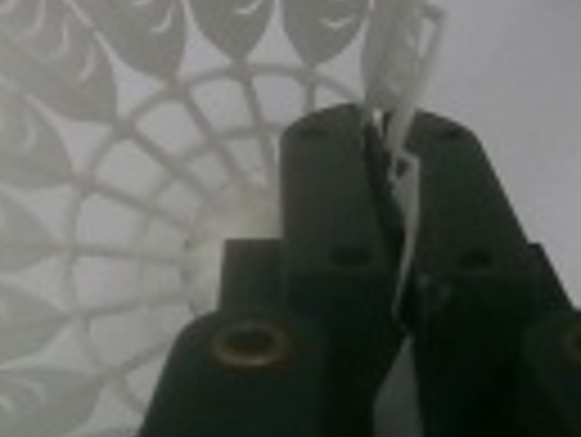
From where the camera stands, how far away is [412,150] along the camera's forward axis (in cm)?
11.1

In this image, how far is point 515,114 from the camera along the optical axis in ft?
0.935

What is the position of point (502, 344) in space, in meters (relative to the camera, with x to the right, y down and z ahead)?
(0.017, 0.010, 0.079)

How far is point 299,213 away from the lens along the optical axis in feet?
0.304

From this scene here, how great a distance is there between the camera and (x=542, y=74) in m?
0.293

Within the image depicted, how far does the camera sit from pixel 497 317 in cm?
7.9

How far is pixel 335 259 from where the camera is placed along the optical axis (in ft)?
0.280

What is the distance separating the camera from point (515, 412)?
0.075m

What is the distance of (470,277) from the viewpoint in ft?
0.264

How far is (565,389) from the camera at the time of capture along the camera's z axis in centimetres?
6.7
